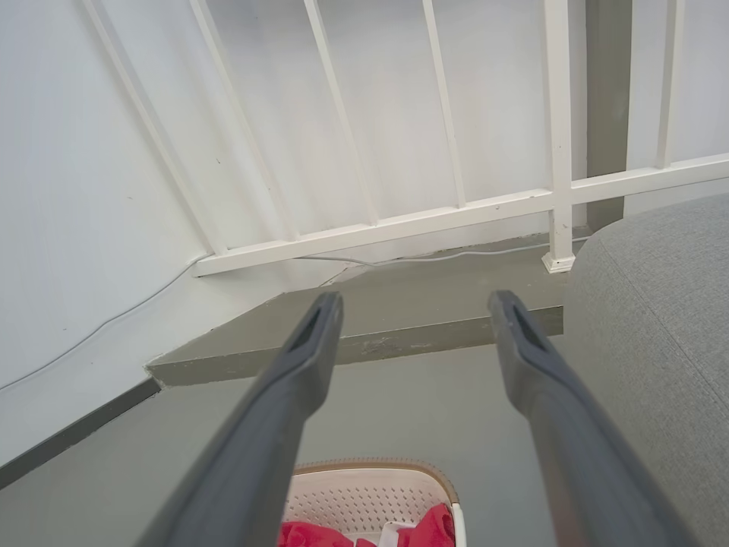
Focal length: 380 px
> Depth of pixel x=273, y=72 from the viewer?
91.9 cm
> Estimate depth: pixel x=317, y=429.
70.4 cm
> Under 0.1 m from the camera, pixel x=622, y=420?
nope
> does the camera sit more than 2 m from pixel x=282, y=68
nope
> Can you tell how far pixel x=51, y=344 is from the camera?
82.0 cm
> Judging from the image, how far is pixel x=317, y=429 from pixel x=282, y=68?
82.1 cm
